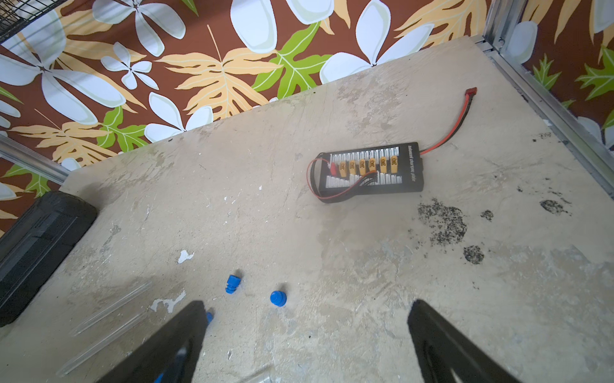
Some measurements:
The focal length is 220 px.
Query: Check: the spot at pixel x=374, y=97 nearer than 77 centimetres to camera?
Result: Yes.
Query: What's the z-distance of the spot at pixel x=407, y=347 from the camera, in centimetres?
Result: 21.1
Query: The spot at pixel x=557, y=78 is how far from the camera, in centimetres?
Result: 32.9
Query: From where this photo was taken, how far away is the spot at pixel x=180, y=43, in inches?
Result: 16.5
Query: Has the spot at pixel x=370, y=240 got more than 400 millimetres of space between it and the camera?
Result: No.
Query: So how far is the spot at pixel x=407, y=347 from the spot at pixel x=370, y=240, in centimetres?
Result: 10.7
